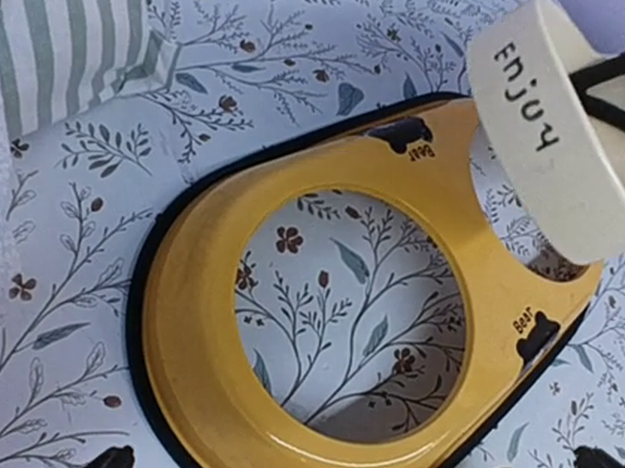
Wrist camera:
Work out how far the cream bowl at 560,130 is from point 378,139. Roughly 12.5cm
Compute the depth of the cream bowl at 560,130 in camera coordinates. Roughly 16.8cm
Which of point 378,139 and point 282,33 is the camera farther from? Point 282,33
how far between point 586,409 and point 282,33 Roughly 36.0cm
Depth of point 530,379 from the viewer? Roughly 31.2cm
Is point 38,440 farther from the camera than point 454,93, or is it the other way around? Point 454,93
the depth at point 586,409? Roughly 33.0cm
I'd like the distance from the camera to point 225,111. Roughly 30.0cm
